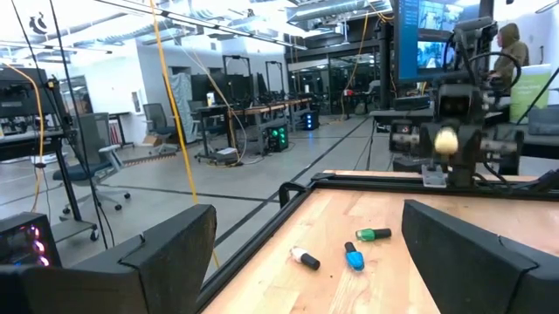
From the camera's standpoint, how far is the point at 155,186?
3.896m

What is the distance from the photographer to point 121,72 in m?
6.040

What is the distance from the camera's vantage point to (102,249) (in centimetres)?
232.6

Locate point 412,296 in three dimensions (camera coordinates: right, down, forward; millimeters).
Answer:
(172, 180, 370)

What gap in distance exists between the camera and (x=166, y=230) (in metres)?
0.077

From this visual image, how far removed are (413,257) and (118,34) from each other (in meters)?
7.210

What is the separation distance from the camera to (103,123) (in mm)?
3426

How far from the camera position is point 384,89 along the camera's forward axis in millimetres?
1272

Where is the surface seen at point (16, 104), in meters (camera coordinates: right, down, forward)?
(-2.000, -0.420, 2.111)

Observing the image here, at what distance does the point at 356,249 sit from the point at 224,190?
3.016 metres

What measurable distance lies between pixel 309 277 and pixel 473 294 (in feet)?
1.264

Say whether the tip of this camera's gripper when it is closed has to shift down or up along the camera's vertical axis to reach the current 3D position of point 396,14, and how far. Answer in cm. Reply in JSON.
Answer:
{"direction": "up", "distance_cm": 58.2}

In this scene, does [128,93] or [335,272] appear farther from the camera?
[128,93]

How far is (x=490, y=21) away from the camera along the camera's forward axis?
604 mm

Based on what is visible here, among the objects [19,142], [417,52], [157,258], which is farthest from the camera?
[19,142]

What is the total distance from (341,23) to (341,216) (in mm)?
6214

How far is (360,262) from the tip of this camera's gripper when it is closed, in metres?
0.370

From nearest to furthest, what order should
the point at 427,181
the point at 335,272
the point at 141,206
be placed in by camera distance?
the point at 335,272
the point at 427,181
the point at 141,206

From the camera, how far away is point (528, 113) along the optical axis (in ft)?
3.008

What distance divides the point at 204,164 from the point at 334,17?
4057 mm

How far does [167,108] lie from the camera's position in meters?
6.271

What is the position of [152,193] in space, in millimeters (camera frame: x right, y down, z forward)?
(-1656, 426, 3611)

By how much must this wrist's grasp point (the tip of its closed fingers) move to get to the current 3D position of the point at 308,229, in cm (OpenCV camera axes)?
(4.5, 12.3, 46.6)

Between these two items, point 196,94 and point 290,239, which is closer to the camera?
point 290,239

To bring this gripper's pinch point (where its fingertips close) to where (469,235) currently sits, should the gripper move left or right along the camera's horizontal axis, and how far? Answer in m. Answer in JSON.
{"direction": "right", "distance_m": 0.040}

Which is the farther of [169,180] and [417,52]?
[169,180]

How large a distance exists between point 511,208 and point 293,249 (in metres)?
0.464
